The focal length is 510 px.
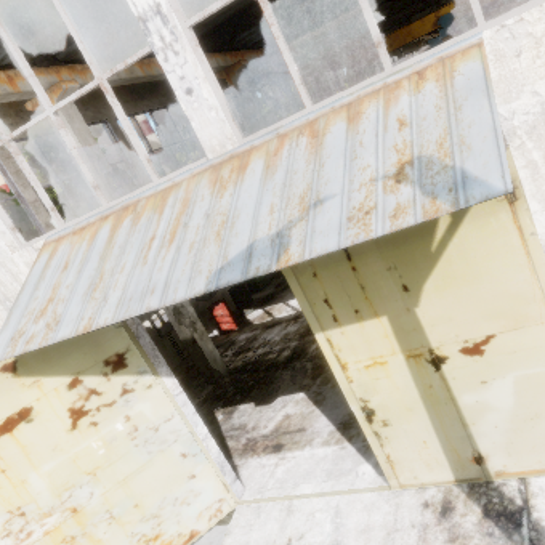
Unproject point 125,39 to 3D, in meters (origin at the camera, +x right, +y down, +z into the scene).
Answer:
(-4.40, -7.30, 17.24)

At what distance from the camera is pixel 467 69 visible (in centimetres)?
408

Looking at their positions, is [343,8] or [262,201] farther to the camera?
[343,8]

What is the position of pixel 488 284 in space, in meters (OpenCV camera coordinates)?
(2.29, 0.13, 5.11)

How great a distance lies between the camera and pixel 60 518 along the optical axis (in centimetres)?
741

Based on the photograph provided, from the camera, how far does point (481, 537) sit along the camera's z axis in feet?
18.6

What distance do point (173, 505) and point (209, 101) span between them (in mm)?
5873

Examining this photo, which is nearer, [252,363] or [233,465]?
[233,465]

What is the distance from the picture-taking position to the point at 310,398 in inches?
415

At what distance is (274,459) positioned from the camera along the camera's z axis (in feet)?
30.0

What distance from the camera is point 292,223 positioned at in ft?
14.4

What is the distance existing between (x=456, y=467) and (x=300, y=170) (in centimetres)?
432

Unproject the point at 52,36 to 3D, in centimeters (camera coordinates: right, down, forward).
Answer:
(-550, -609, 1452)

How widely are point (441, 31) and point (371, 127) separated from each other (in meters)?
20.7

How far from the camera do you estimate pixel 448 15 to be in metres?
21.5

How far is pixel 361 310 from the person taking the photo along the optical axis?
5.92 meters

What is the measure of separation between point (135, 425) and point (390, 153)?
5.65 meters

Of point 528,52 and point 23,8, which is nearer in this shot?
point 528,52

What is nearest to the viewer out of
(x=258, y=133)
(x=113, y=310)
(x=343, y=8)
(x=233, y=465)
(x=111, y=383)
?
(x=113, y=310)

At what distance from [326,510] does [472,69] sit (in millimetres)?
6138

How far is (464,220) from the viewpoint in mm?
4955

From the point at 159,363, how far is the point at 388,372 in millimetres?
3637

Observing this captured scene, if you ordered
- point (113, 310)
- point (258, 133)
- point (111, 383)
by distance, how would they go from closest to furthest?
point (113, 310)
point (258, 133)
point (111, 383)
